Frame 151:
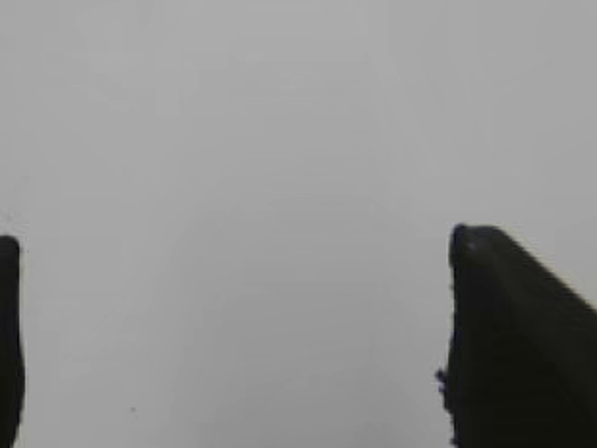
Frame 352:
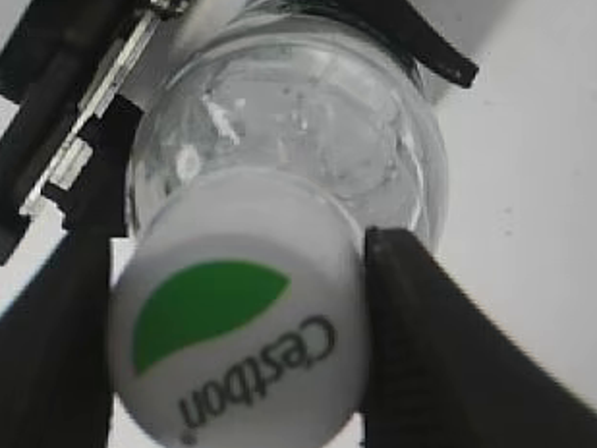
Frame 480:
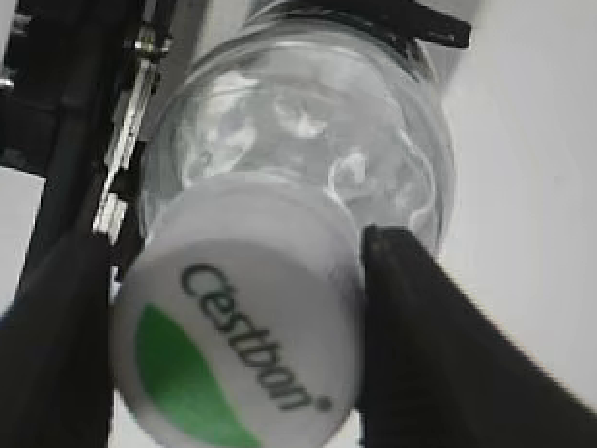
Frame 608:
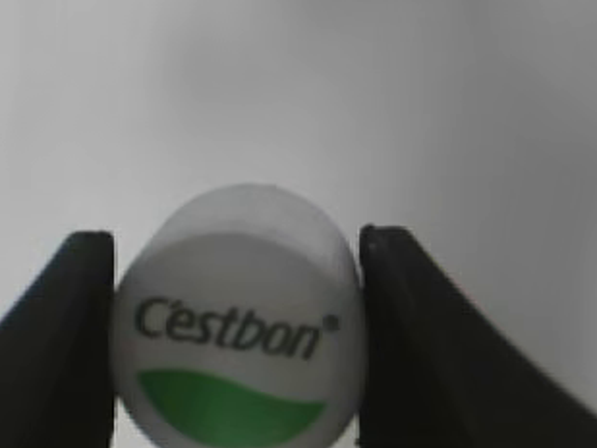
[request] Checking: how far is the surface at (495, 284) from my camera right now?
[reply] Depth: 221 mm.
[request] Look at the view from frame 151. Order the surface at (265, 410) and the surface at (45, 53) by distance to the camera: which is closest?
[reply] The surface at (265, 410) is nearer the lens.
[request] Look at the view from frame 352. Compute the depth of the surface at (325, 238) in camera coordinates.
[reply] Around 110 mm.
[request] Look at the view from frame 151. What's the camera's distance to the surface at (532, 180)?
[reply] Maybe 440 mm.
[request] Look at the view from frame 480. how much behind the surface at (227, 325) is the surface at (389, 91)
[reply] Something like 64 mm.
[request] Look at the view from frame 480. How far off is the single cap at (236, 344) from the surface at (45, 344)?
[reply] Around 31 mm, point to point.
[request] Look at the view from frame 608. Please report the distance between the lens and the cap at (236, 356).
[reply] It's about 114 mm away.
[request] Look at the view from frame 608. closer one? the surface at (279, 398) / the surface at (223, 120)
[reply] The surface at (279, 398), it seems.
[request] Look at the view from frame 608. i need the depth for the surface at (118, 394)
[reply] Roughly 116 mm.
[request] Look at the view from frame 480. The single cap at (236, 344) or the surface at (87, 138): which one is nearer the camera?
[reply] The single cap at (236, 344) is nearer the lens.
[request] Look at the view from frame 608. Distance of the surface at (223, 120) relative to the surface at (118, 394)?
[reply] It comes to 102 mm.
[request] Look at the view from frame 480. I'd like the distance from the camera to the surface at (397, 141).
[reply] Around 173 mm.
